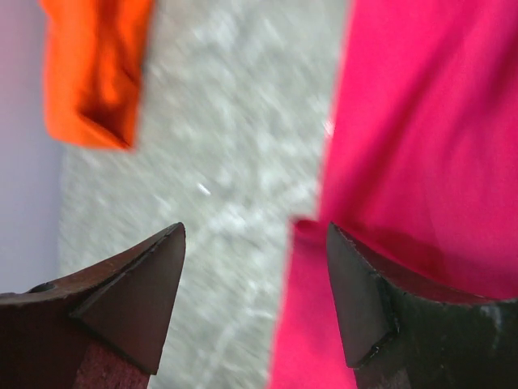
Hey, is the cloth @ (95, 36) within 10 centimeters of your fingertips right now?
no
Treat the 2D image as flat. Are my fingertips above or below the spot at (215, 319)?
above
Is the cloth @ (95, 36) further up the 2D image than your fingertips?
yes
